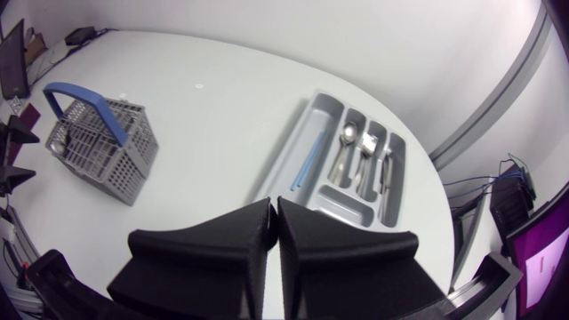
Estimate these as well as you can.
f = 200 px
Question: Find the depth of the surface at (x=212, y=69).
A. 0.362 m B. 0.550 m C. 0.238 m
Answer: B

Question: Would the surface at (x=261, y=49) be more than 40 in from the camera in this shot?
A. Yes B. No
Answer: B

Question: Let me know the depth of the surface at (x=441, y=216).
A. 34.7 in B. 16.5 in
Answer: B

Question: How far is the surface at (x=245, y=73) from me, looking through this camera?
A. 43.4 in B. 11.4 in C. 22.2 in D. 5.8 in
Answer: C

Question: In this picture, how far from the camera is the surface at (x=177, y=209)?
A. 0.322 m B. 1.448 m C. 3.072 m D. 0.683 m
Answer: A

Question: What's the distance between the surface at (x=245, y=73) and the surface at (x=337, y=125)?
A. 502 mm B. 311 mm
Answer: B

